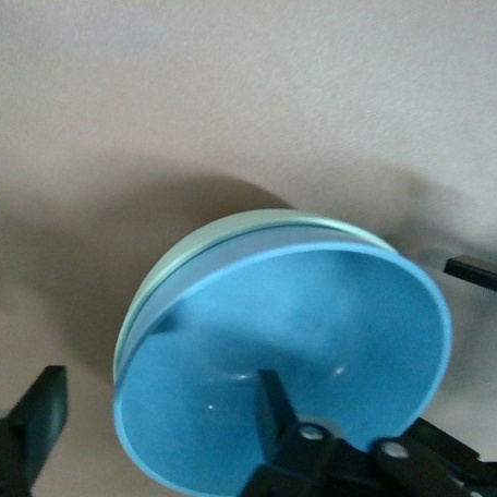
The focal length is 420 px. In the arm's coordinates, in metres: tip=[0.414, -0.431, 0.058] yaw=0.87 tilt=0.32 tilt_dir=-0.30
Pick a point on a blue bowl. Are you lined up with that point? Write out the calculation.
Blue bowl: at (326, 344)
Going straight down, the gripper lands at: (154, 337)
Offset right in the image ≈ 0.086 m
Offset up in the image ≈ -0.012 m
Image right, in the arm's axes = (cos(yaw), sin(yaw)) = (cos(0.87), sin(0.87)) = (0.645, 0.764)
Image up, in the arm's axes = (-sin(yaw), cos(yaw)) = (-0.764, 0.645)
Move = offset right · image right + offset up · image up = 0.086 · (0.645, 0.764) + (-0.012) · (-0.764, 0.645) = (0.065, 0.058) m
Target = tip + move = (0.414, -0.431) + (0.065, 0.058) = (0.479, -0.373) m
Length of the move = √(0.065² + 0.058²) = 0.087 m
Lined up (within 0.02 m)? 0.087 ≥ 0.02, so no
